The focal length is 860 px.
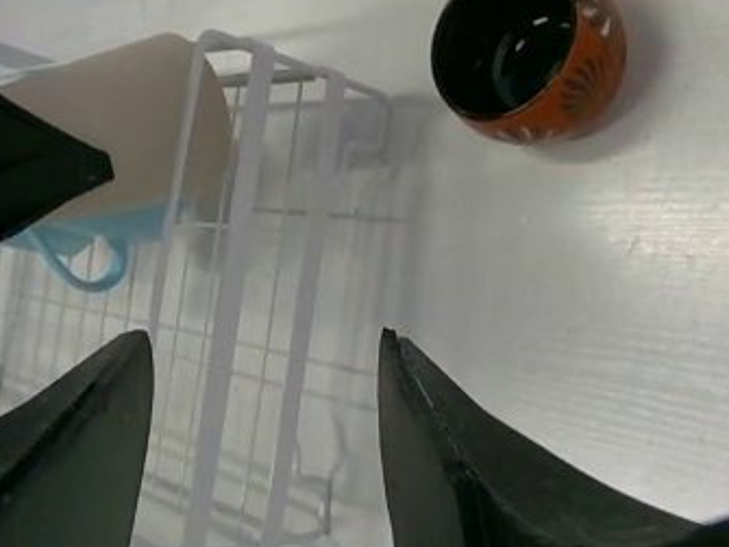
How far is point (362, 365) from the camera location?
19.08 inches

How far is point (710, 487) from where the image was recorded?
1.200 ft

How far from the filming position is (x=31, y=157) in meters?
0.345

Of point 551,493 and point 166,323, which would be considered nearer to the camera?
point 551,493

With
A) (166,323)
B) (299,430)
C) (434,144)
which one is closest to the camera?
(434,144)

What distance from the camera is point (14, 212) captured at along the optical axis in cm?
34.2

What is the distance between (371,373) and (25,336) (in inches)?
14.85

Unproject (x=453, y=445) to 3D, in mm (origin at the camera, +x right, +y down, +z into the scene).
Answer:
(9, 19, 95)

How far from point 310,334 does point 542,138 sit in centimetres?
18.9

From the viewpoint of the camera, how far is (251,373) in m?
0.540

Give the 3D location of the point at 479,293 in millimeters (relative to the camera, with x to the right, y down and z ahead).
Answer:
(58, 10, 441)

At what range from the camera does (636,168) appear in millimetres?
397

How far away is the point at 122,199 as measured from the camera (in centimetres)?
40.3

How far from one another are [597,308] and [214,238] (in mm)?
271

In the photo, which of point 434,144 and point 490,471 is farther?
point 434,144

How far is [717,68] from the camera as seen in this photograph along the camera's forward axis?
0.379 metres

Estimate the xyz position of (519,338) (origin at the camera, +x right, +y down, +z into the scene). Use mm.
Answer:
(74, 31, 426)

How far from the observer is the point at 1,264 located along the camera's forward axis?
748 mm

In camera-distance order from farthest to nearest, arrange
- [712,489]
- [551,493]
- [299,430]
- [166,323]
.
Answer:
[166,323] → [299,430] → [712,489] → [551,493]

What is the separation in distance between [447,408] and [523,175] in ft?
1.111

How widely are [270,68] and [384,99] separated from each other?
95 millimetres

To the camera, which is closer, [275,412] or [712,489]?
[712,489]

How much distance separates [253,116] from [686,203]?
0.657 ft
